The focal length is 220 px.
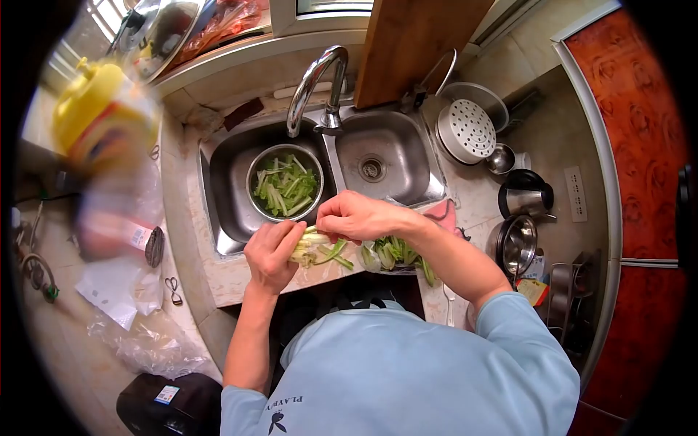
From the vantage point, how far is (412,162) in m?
0.765

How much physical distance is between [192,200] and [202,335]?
1.271 ft

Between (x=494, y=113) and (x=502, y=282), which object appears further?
(x=494, y=113)

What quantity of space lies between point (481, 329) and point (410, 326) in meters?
0.115

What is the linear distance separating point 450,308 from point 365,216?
56.0 centimetres

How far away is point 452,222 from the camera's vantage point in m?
0.638

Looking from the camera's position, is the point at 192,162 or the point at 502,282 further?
the point at 192,162

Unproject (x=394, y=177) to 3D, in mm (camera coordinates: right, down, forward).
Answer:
(154, -151, 817)

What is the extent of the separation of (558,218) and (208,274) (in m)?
1.147

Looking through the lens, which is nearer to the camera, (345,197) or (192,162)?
(345,197)

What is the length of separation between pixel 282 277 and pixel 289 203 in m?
0.428

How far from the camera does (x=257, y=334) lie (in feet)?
1.018

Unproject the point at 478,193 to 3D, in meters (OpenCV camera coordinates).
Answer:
(0.423, -0.083, 0.673)

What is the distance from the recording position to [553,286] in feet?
1.679

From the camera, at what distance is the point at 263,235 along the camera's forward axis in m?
0.298

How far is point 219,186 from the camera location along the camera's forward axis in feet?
2.280

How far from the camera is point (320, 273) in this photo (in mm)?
584

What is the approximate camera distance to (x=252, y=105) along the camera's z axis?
56.3 cm

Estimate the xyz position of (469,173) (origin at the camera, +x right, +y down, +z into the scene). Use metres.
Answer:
(0.383, -0.147, 0.662)

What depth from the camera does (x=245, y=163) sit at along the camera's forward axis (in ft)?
2.449

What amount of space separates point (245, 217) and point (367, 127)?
0.551 m
